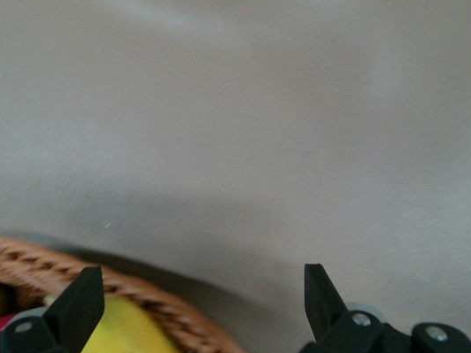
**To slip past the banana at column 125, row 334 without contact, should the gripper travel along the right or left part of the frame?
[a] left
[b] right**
[b]

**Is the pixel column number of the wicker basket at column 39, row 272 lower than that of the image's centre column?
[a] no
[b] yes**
[b]

